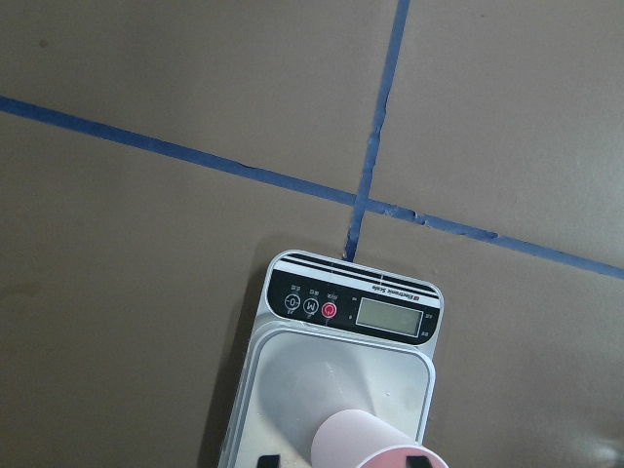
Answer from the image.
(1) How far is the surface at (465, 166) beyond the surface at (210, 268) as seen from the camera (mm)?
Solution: Depth difference is 54 mm.
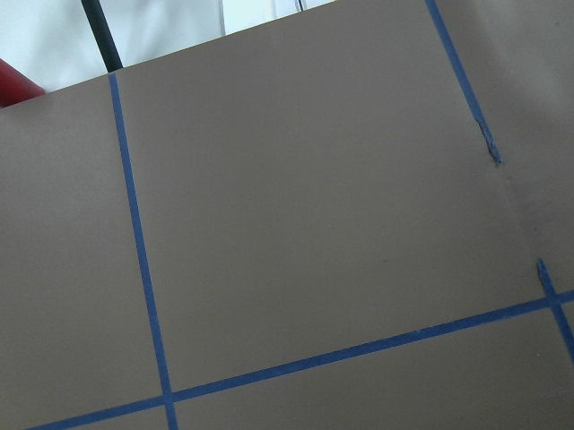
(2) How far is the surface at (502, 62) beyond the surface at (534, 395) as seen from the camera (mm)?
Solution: Depth difference is 74 mm.
